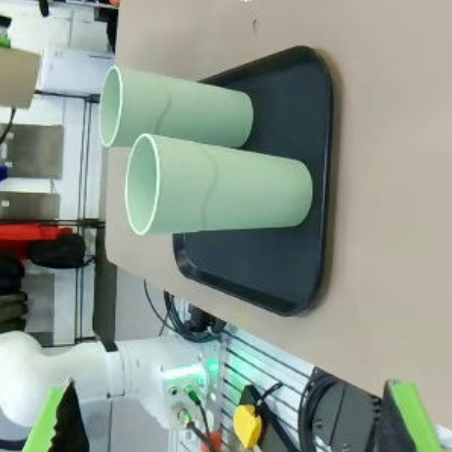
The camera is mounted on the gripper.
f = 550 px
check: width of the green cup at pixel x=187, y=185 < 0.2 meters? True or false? True
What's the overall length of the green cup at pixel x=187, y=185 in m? 0.172
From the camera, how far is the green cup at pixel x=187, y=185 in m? 0.441
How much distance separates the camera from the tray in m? 0.574
